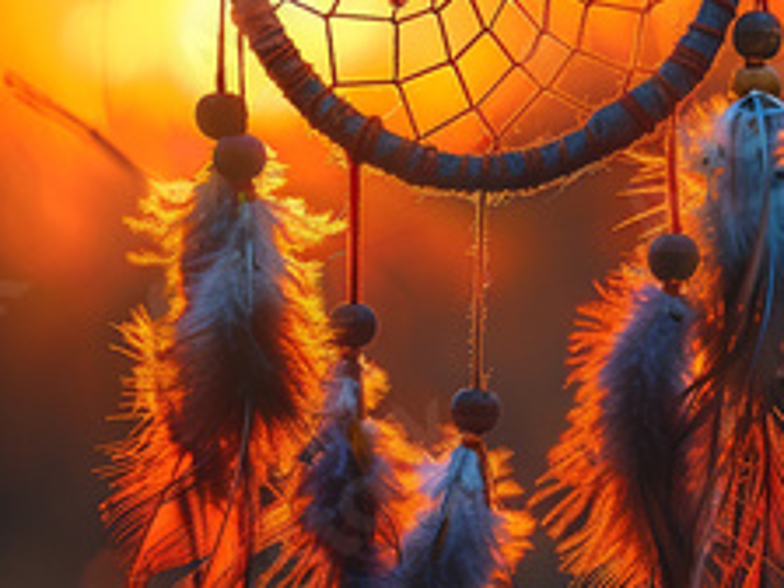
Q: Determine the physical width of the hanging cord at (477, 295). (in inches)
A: 0.1 in
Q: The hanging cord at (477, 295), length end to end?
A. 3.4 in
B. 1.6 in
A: B
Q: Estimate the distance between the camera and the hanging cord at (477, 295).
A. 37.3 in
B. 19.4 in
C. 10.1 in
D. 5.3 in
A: B
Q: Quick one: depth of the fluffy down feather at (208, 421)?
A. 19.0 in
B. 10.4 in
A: A
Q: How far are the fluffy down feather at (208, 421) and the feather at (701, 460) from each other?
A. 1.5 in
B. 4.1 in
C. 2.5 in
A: B
